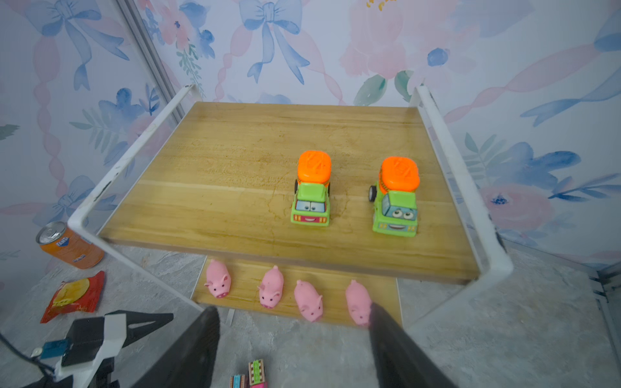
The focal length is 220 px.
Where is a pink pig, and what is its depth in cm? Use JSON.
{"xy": [309, 299], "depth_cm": 27.8}
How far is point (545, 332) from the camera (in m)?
0.400
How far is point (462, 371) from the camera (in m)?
0.374
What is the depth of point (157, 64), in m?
0.650
